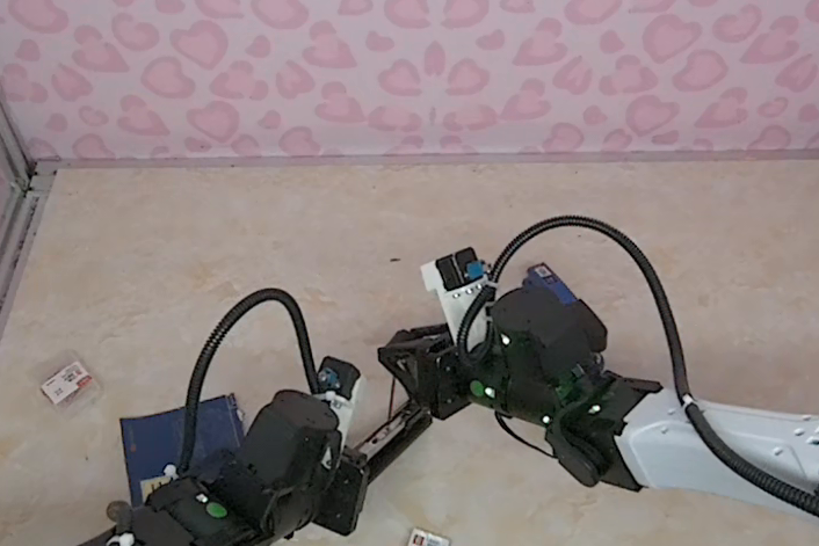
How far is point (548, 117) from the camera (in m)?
1.211
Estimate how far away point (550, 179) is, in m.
1.217
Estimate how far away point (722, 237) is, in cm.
116.0
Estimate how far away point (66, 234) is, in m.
1.165
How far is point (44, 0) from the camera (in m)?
1.057
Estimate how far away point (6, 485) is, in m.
0.933
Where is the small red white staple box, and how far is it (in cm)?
(70, 380), 97.2 cm
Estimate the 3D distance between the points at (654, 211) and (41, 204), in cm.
84.4
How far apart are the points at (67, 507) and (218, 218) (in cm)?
41.6
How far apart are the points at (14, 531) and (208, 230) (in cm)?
43.6
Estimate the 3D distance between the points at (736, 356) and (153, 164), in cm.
82.0
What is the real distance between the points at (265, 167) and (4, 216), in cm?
37.4
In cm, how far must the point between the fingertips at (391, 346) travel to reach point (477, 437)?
17.8
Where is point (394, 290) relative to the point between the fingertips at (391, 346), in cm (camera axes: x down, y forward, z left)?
-4.2, 21.8, -0.5
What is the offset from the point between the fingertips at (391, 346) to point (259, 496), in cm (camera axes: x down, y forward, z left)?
8.6, -21.7, 10.0
